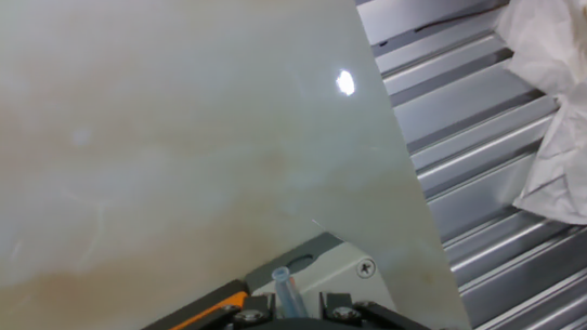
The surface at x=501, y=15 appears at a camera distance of 0.383 m.
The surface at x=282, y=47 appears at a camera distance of 0.344 m.
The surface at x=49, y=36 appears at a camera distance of 0.311 m.
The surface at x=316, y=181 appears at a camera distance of 0.354 m.
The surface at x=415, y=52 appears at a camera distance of 0.369 m.
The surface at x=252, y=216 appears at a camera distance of 0.345 m.
